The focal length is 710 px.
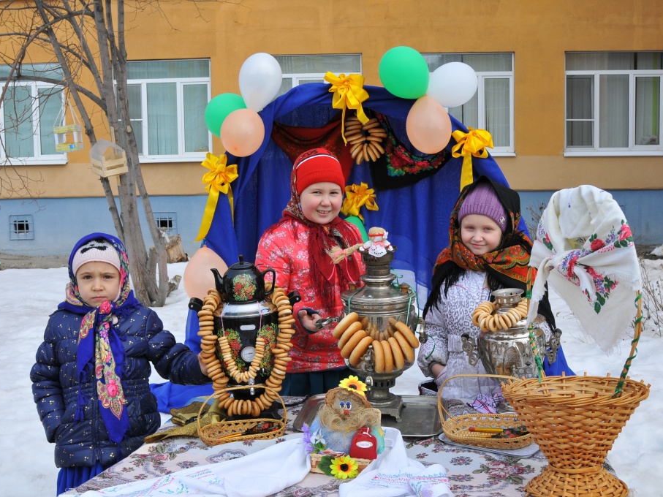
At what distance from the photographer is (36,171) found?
999 centimetres

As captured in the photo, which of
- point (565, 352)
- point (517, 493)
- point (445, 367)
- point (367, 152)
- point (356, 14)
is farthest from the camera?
point (356, 14)

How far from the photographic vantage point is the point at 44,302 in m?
7.15

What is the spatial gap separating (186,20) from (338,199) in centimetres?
746

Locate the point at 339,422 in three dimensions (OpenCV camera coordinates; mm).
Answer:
(22, 473, 1940)

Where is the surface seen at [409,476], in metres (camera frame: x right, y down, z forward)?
(0.20, 0.57, 1.80)

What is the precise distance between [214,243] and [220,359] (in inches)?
45.0

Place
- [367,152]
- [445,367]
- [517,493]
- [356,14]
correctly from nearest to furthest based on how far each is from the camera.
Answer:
[517,493]
[445,367]
[367,152]
[356,14]

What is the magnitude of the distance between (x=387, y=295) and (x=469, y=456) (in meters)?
0.52

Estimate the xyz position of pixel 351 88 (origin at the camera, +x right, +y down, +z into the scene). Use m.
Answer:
(0.09, -0.70, 3.11)

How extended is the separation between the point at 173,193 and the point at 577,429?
869cm

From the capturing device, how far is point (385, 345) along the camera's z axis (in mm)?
2124

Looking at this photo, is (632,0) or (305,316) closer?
(305,316)

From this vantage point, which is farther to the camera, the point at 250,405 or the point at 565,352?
the point at 565,352

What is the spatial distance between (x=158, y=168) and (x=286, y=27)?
2.60m

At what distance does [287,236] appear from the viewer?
2.81 m

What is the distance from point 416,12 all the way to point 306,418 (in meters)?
7.96

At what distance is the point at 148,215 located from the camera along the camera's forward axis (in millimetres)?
6719

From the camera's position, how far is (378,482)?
1.78 m

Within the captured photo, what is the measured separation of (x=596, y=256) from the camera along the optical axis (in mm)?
1717

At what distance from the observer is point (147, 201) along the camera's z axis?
6.75 metres

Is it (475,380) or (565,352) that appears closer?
(475,380)

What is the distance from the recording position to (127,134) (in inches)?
242
